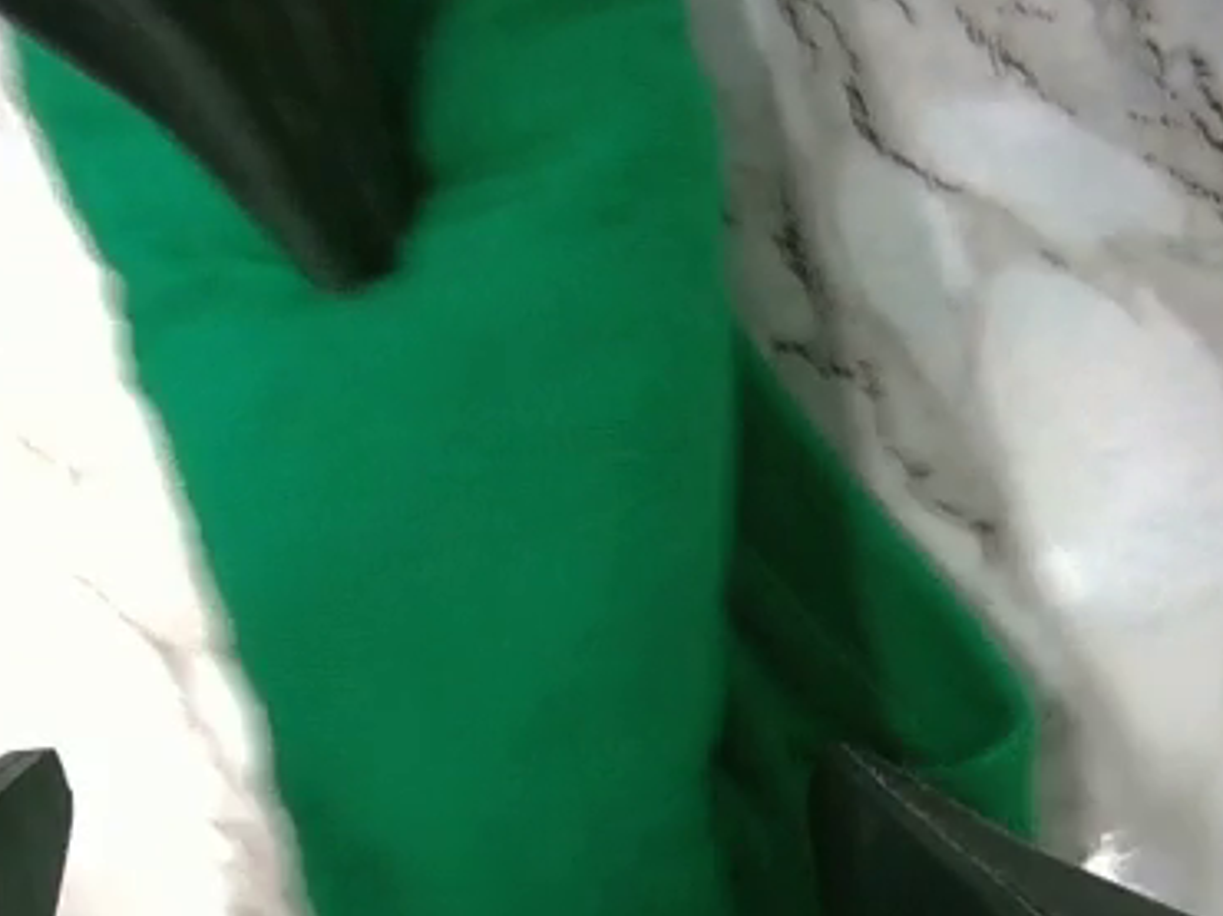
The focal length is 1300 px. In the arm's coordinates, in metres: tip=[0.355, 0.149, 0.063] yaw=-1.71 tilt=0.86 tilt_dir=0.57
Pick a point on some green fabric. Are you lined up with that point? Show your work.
Green fabric: pixel (563, 596)
Going straight down, the gripper lands at: (435, 783)
Offset right in the picture ≈ 0.016 m
Offset up in the picture ≈ 0.024 m
Picture right, in the arm's axes = (cos(yaw), sin(yaw)) = (cos(-1.71), sin(-1.71)) = (-0.139, -0.990)
Picture up, in the arm's axes = (-sin(yaw), cos(yaw)) = (0.990, -0.139)
Move = offset right · picture right + offset up · picture up = 0.016 · (-0.139, -0.990) + 0.024 · (0.990, -0.139) = (0.022, -0.019) m
Goal = tip + move = (0.355, 0.149) + (0.022, -0.019) = (0.377, 0.130) m
Distance to move = √(0.022² + (-0.019)²) = 0.029 m
Lined up (within 0.02 m)? 0.029 ≥ 0.02, so no
